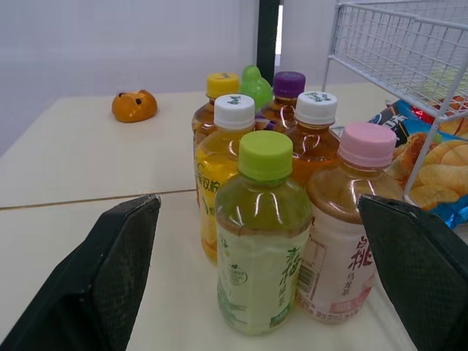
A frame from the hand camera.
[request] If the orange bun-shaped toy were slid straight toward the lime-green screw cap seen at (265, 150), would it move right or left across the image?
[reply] Right.
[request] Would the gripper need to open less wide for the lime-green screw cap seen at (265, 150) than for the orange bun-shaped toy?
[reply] Yes.
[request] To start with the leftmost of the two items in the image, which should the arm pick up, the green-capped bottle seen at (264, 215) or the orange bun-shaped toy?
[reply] The orange bun-shaped toy.
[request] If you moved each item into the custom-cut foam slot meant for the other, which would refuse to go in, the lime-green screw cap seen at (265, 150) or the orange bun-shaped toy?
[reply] The orange bun-shaped toy.
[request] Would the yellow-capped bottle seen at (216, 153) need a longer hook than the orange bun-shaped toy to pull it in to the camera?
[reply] No.
